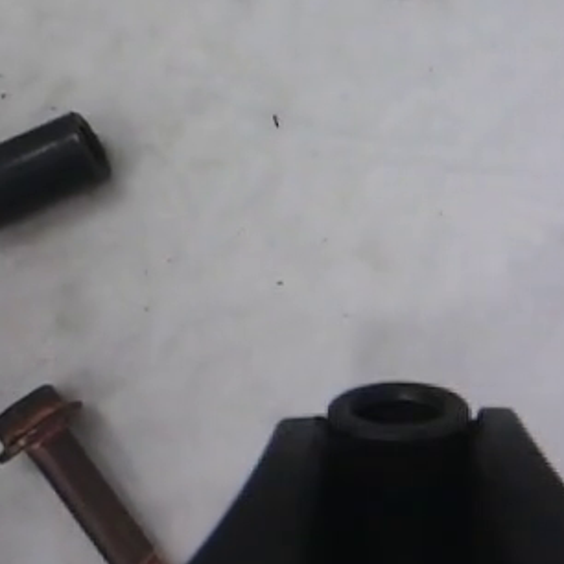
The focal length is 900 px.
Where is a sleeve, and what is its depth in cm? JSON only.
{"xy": [399, 548], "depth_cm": 10.3}
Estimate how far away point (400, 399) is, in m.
0.117
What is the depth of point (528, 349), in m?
0.211
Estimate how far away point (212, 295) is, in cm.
21.1
